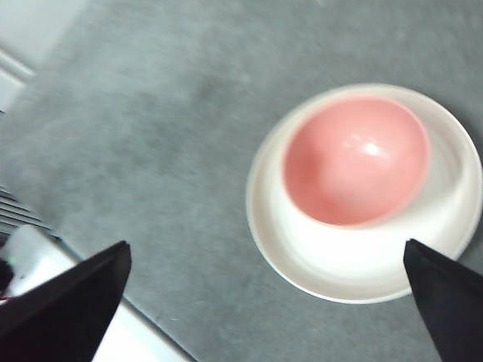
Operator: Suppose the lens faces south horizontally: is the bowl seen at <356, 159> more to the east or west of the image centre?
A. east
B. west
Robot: B
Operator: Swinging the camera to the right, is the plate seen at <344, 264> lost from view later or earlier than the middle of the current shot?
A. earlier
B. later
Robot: B
